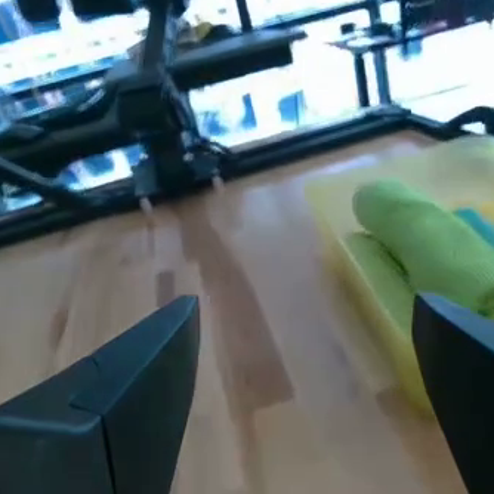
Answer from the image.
Give the straight-line distance between the lime-green towel near (456, 268) and the tool tip. No need to be exact. Don't use digits. nineteen centimetres
